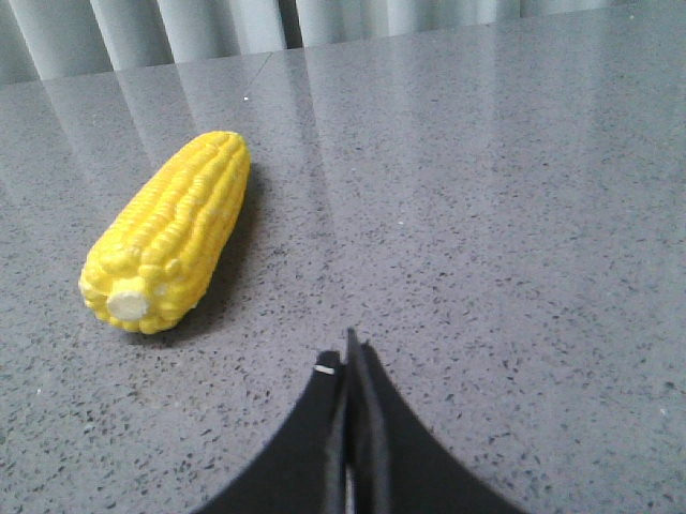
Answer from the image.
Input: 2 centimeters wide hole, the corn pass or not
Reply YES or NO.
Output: NO
